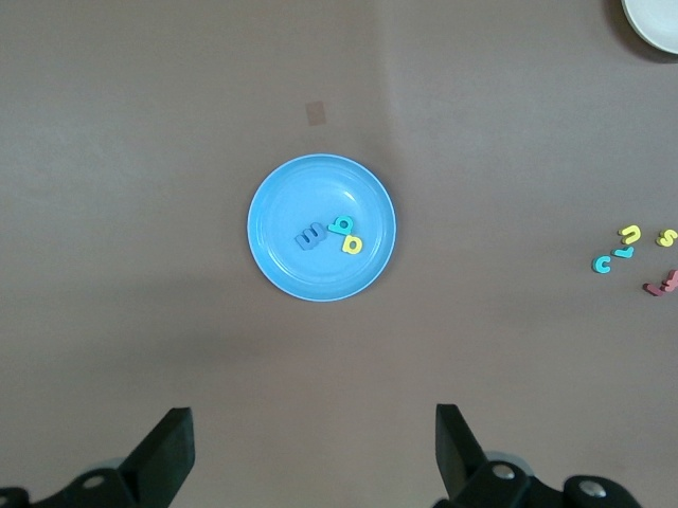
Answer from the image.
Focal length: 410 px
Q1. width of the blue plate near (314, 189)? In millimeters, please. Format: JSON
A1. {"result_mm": 198}

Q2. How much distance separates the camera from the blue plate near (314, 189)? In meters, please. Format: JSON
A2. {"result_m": 0.559}

